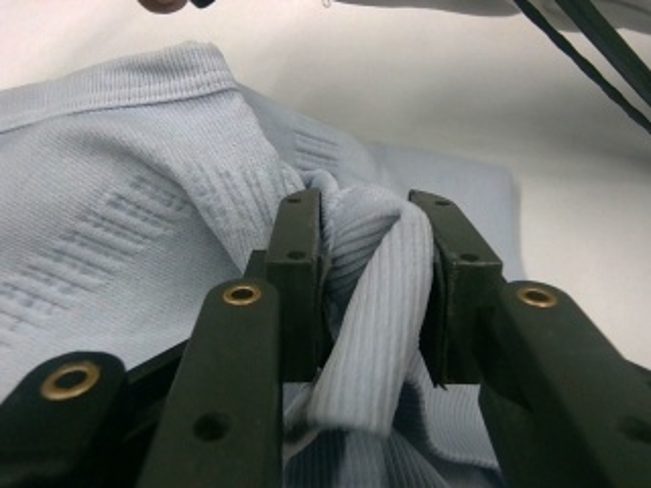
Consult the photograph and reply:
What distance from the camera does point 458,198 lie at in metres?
0.188

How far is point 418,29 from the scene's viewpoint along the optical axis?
0.270 meters

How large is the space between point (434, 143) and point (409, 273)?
0.455 feet

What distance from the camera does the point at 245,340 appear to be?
6.4cm

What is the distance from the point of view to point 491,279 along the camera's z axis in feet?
0.267

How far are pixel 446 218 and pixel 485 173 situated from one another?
10.7 centimetres

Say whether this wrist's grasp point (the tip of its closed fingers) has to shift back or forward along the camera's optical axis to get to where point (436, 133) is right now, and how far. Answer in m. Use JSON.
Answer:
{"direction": "forward", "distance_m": 0.107}

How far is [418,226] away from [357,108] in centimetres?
15.3

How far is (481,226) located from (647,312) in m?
0.064

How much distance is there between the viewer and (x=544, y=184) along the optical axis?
0.617 ft

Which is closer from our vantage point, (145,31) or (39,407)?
(39,407)

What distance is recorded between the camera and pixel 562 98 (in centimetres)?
21.9

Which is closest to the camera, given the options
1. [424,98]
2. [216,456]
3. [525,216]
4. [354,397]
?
[216,456]

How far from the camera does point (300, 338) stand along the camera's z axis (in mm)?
83

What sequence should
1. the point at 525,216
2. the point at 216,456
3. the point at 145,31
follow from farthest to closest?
the point at 145,31
the point at 525,216
the point at 216,456

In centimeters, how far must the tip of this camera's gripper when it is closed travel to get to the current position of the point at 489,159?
12.0

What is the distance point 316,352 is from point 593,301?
0.391ft

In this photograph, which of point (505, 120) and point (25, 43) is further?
point (25, 43)

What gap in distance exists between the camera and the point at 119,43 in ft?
0.983

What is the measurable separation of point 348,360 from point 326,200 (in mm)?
45

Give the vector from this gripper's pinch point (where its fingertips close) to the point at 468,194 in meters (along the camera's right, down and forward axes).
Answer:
(0.055, -0.017, 0.081)

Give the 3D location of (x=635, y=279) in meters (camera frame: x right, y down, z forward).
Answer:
(0.113, 0.013, 0.157)

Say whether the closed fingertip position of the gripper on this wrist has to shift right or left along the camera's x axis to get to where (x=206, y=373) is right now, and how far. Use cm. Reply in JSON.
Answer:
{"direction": "left", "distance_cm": 2.2}

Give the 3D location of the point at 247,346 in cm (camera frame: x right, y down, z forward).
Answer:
(-1.1, 1.5, 6.3)

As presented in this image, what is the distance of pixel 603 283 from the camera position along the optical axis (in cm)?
15.8

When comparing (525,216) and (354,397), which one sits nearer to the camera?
(354,397)

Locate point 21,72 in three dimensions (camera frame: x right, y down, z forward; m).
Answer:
(-0.200, -0.113, 0.292)
